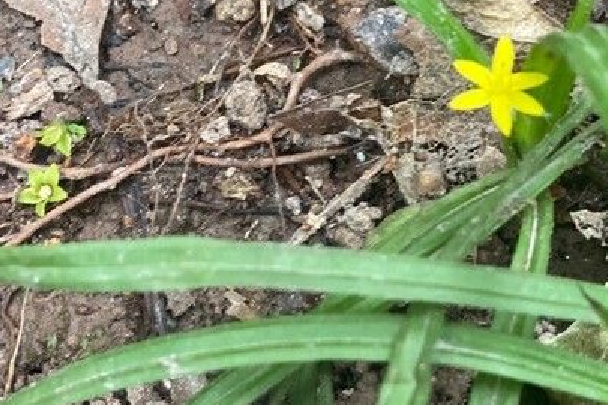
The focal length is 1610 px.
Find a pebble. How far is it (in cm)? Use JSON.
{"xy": [386, 41], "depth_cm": 35.2}
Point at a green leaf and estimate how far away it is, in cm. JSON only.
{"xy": [288, 276], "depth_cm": 27.6}
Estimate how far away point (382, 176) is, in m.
0.343
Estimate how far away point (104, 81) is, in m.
0.357
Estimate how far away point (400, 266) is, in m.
0.284
